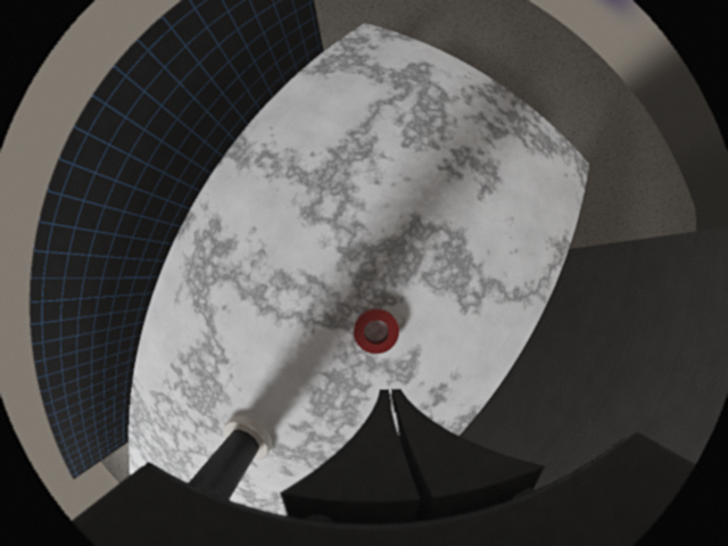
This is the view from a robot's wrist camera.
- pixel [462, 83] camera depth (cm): 32
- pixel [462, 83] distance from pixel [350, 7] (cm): 200
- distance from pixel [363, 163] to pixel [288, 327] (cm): 25
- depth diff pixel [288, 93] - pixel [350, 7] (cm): -75
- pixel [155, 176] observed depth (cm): 32
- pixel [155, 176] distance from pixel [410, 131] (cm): 49
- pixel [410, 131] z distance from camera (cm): 32
